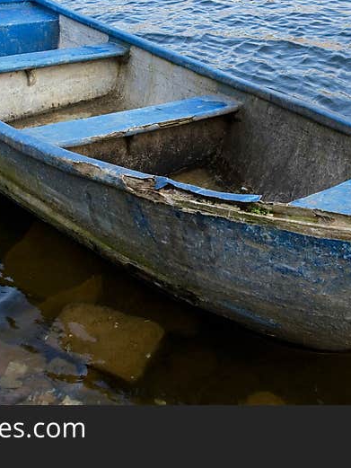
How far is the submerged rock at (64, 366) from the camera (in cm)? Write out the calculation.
Opposite edges: (46, 363), (86, 373)
Physical size ≈ 28.8 cm
Apparent size = sqrt((86 - 46)^2 + (373 - 363)^2) = 41 px
Focal length ≈ 600 px
Distance = focal length * physical size / apparent size = 600 * 28.8 / 41 = 421.5 cm
